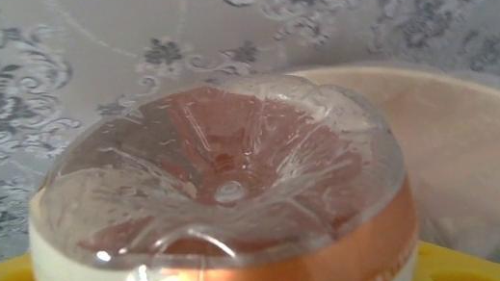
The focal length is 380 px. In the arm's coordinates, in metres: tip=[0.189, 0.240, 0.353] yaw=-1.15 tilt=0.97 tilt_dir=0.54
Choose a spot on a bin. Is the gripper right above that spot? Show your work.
Bin: pixel (470, 119)
Where the gripper would land: (248, 251)
Gap right in the picture ≈ 0.081 m
Gap up in the picture ≈ 0.055 m
Picture right, in the arm's axes = (cos(yaw), sin(yaw)) = (cos(-1.15), sin(-1.15)) = (0.408, -0.913)
Picture up, in the arm's axes = (-sin(yaw), cos(yaw)) = (0.913, 0.408)
Move = gap right · picture right + gap up · picture up = 0.081 · (0.408, -0.913) + 0.055 · (0.913, 0.408) = (0.083, -0.052) m
New position = tip + move = (0.189, 0.240) + (0.083, -0.052) = (0.272, 0.188) m
Length of the move = √(0.083² + (-0.052)²) = 0.098 m
Lined up (within 0.02 m)? 0.098 ≥ 0.02, so no
